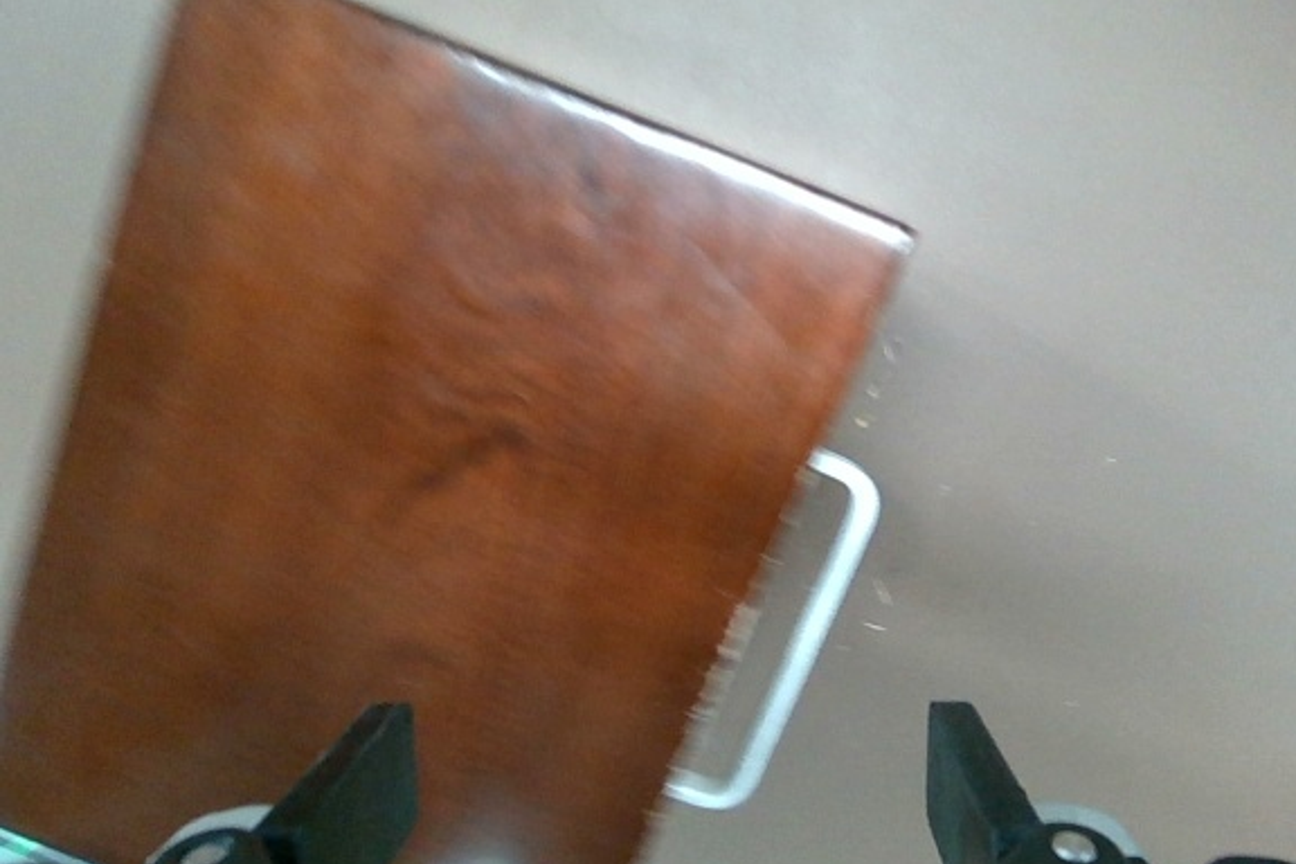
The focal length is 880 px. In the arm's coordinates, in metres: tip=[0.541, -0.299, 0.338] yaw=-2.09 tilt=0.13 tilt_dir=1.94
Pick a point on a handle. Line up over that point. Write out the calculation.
Handle: pixel (813, 633)
Going straight down, the gripper lands at: (729, 507)
Error right in the image ≈ 0.031 m
Error up in the image ≈ -0.143 m
Image right, in the arm's axes = (cos(yaw), sin(yaw)) = (cos(-2.09), sin(-2.09)) = (-0.496, -0.868)
Image up, in the arm's axes = (-sin(yaw), cos(yaw)) = (0.868, -0.496)
Move = error right * image right + error up * image up = 0.031 * (-0.496, -0.868) + (-0.143) * (0.868, -0.496) = (-0.139, 0.044) m
Goal = tip + move = (0.541, -0.299) + (-0.139, 0.044) = (0.402, -0.255) m
Distance to move = sqrt((-0.139)^2 + 0.044^2) = 0.146 m
Lined up already (within 0.02 m)? 0.146 >= 0.02, so no
